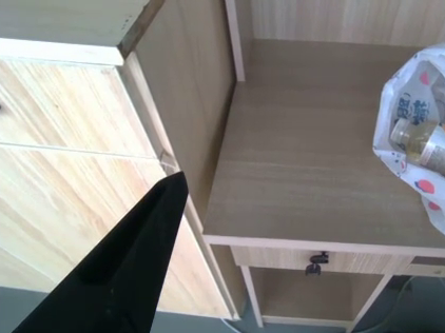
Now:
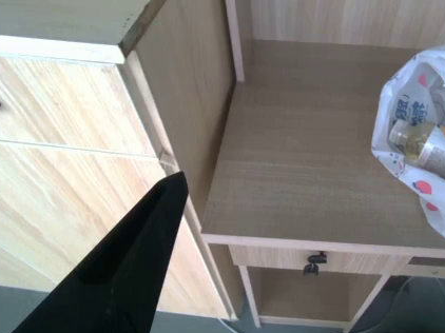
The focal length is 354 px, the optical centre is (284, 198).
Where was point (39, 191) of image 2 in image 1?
[40, 193]
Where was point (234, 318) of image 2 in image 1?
[237, 318]
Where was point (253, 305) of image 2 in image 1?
[256, 304]
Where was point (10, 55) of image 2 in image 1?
[9, 58]
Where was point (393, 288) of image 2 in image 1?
[396, 287]
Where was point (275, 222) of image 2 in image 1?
[277, 223]
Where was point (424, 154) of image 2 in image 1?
[426, 153]
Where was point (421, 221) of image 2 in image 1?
[423, 221]
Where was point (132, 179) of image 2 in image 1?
[133, 181]
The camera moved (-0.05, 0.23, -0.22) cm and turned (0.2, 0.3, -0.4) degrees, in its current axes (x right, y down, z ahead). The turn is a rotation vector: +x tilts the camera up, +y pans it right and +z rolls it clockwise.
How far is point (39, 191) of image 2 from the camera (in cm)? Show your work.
Same point in image 1: (40, 193)
Lens distortion: small
Without the rotation = (40, 193) rotated by (-0.2, -0.3, 0.4) degrees = (37, 193)
Disparity in x = 37 - 39 = -2 px, too small to triangulate
Depth by eye ≈ 52.9 cm
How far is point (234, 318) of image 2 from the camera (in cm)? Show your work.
Same point in image 1: (237, 318)
Lens distortion: small
Without the rotation = (237, 318) rotated by (-0.2, -0.3, 0.4) degrees = (234, 319)
Disparity in y = 319 - 318 = 1 px, too small to triangulate
Depth by eye ≈ 108.6 cm
